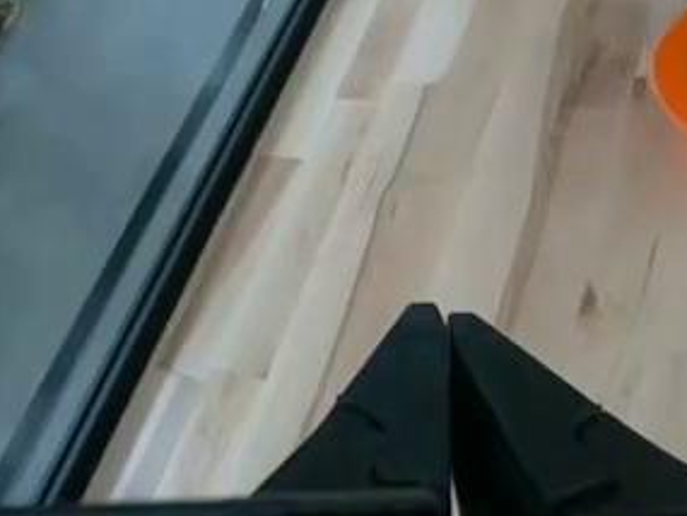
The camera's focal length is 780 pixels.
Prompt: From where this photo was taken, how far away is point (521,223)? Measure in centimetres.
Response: 45.3 centimetres

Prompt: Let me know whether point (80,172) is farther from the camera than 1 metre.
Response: Yes

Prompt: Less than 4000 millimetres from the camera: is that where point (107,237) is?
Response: Yes

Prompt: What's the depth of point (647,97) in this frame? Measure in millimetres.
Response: 457 millimetres

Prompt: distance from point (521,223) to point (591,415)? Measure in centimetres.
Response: 38.8 centimetres

